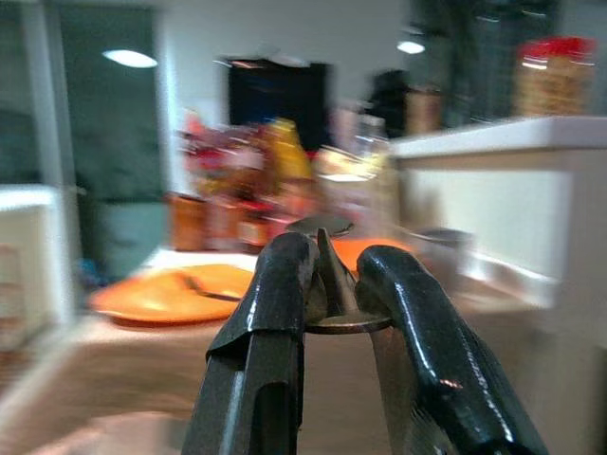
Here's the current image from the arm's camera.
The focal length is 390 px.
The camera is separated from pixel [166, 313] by 443 millimeters.
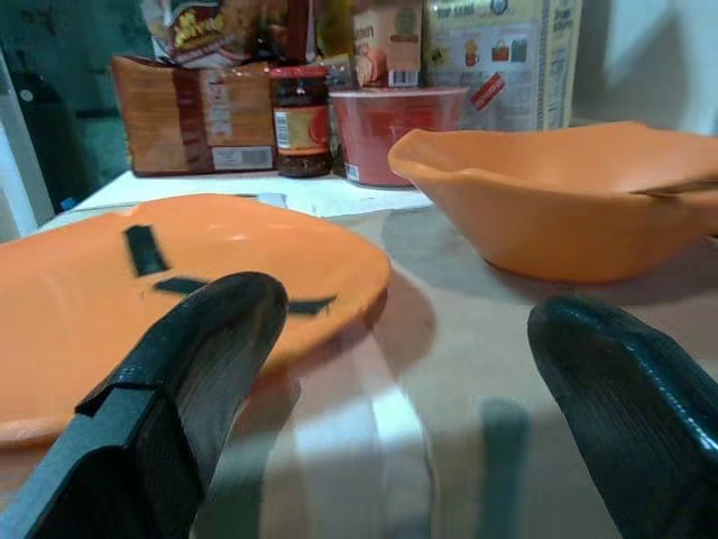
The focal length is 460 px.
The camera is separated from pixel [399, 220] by 316 millimeters.
